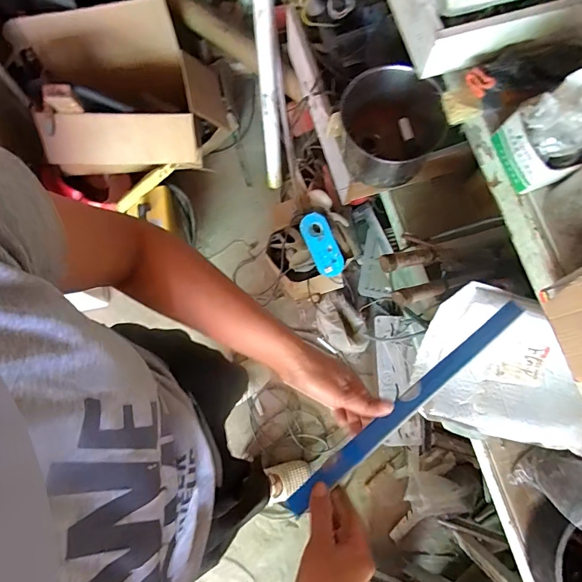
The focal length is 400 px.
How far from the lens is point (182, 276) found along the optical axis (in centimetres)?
39.0

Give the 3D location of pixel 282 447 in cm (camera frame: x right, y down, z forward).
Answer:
(-2.6, 51.0, 129.4)

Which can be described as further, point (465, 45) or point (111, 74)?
point (111, 74)

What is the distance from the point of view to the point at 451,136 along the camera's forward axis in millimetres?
814

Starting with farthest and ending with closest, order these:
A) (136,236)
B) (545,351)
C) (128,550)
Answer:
1. (545,351)
2. (136,236)
3. (128,550)

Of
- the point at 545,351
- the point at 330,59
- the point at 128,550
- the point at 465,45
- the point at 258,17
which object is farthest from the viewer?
the point at 258,17

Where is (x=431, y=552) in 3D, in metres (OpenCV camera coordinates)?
(0.432, 0.802, 1.216)

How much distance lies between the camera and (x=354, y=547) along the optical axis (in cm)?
38.2

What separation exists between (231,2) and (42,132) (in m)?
0.791

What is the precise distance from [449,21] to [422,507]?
3.718ft

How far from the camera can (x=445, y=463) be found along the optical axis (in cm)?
117.9

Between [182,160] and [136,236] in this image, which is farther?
[182,160]

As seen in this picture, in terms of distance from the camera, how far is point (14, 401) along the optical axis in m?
0.191

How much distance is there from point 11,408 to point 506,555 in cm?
127.8

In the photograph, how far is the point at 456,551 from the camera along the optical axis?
121.2 centimetres

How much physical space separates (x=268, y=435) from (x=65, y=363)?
3.848 ft

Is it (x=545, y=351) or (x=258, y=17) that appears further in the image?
(x=258, y=17)

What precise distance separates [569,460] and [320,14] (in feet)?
3.427

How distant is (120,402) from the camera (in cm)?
25.0

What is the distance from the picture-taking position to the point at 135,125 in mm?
1139

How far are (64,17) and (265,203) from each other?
31.01 inches

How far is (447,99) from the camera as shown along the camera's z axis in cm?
50.7

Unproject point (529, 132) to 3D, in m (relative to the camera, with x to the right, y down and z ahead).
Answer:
(0.258, -0.172, 0.429)
